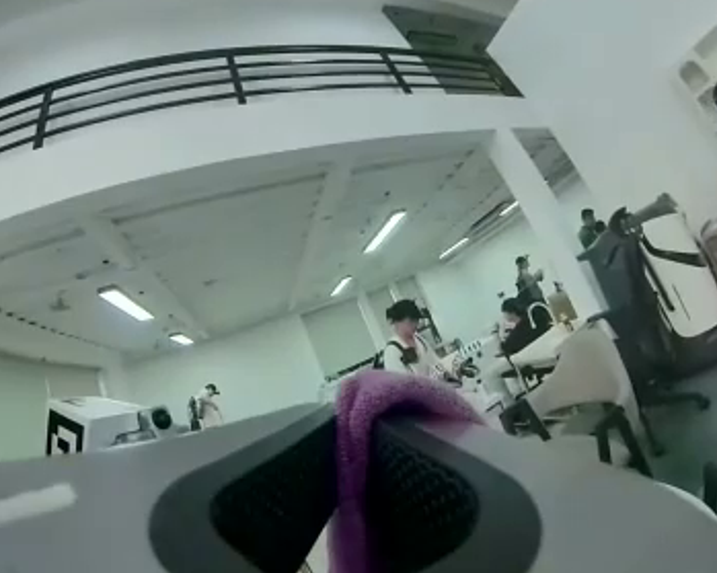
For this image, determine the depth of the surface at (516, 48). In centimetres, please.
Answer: 310
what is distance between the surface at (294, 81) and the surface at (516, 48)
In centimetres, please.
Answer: 301
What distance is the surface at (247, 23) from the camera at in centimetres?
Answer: 251
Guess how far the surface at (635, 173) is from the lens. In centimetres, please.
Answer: 247
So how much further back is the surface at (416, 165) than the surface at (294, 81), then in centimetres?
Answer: 100
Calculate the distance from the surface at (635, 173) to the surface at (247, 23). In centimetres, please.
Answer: 439
